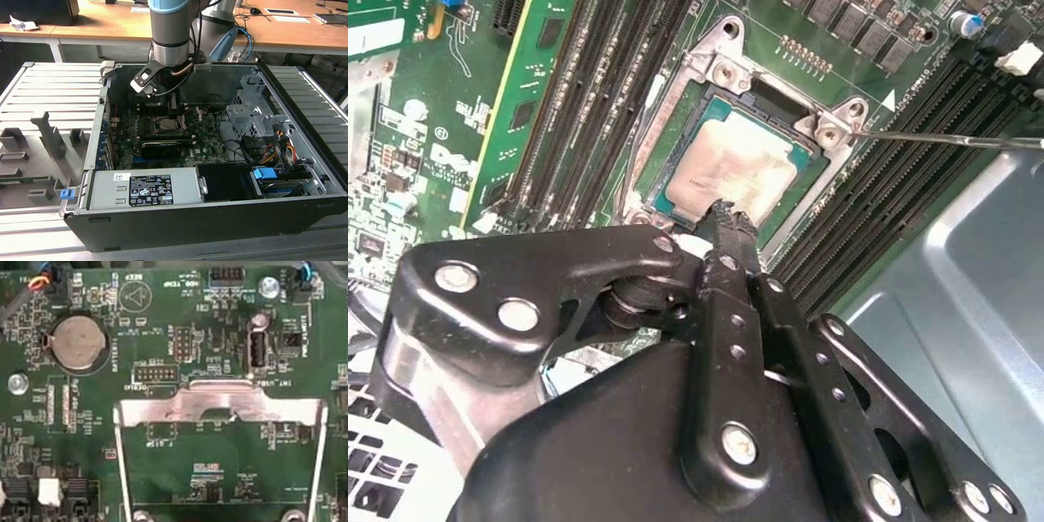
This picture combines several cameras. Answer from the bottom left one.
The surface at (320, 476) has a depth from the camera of 19.2cm.
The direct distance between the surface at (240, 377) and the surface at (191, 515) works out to 5.3cm.
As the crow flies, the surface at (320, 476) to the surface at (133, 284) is 10.0cm.
